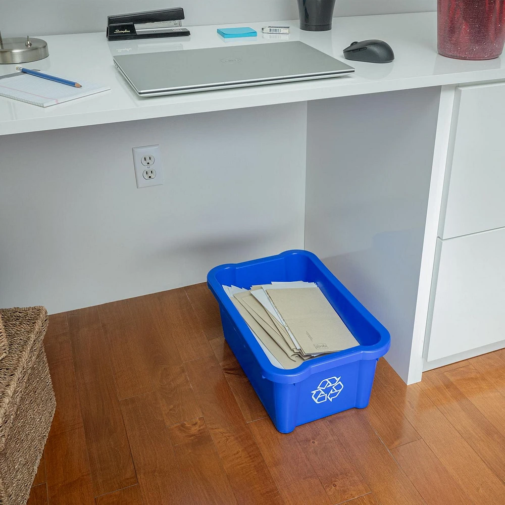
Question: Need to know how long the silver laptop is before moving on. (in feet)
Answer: 1.2 feet

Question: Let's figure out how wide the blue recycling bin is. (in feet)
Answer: 0.9 feet

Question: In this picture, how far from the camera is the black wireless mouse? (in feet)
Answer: 4.7 feet

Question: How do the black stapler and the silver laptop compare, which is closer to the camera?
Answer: the silver laptop

